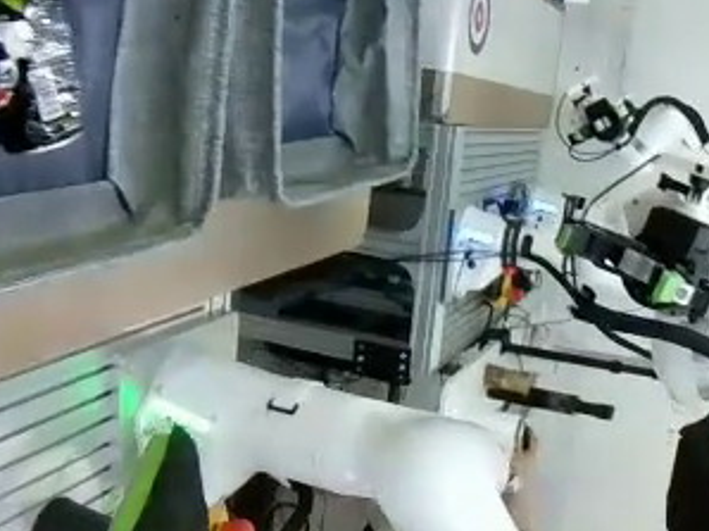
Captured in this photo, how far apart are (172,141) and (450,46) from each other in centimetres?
129.0

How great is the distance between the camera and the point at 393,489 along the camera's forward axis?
2.726 ft

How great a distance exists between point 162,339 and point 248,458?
0.17 metres

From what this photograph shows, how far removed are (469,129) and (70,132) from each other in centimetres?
160.5

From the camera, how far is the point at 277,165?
70.1 cm

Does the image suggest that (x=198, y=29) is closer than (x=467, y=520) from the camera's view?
Yes

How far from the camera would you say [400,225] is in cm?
202.2

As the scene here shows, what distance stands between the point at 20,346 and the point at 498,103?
1823 millimetres

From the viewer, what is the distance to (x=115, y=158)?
24.11 inches

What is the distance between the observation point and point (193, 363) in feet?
3.21

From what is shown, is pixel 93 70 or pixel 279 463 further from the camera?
pixel 279 463

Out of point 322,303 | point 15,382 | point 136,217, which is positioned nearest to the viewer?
point 136,217

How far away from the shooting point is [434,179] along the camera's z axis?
1.97 metres

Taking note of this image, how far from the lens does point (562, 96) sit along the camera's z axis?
3418mm

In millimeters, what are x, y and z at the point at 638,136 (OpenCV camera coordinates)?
(592, -265, 1719)

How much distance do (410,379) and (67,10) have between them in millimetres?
1614

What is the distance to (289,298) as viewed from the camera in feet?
7.69

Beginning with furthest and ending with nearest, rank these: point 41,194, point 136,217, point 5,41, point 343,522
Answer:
point 343,522 > point 136,217 > point 41,194 > point 5,41

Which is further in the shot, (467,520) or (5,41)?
(467,520)

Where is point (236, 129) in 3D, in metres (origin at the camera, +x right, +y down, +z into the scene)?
(-0.097, -0.110, 0.696)

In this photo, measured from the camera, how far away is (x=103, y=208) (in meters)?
0.61

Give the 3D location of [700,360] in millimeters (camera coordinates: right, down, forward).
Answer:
(342, 97, 806)

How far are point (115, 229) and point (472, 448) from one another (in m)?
0.42
